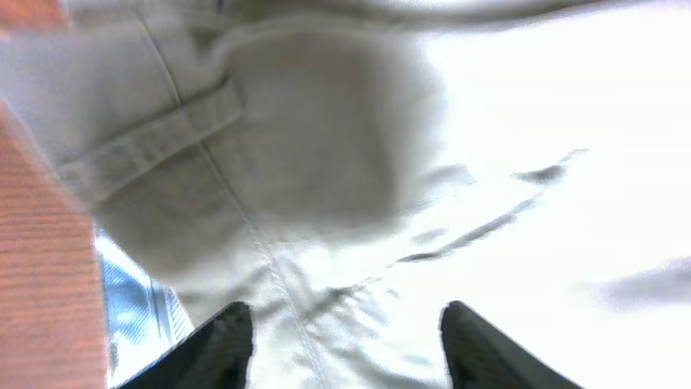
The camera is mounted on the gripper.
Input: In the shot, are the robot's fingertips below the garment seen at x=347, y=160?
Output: Yes.
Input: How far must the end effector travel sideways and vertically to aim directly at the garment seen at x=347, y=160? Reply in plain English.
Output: I'd say 0.0 in right and 0.8 in up.
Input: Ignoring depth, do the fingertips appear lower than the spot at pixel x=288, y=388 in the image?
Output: No.
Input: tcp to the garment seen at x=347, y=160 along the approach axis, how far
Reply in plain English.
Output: 2.6 in along the approach axis.
